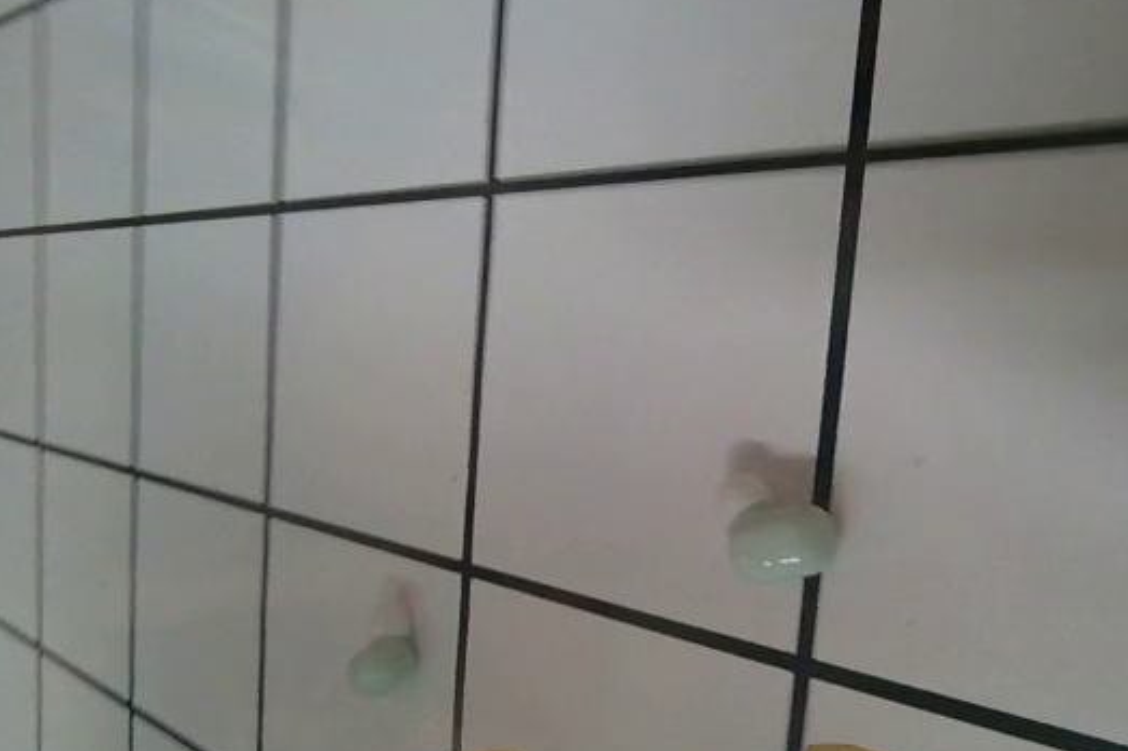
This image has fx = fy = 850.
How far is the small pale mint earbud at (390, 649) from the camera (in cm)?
24.0
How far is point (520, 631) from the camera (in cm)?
21.9
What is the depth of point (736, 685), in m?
0.18
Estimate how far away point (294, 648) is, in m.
0.28
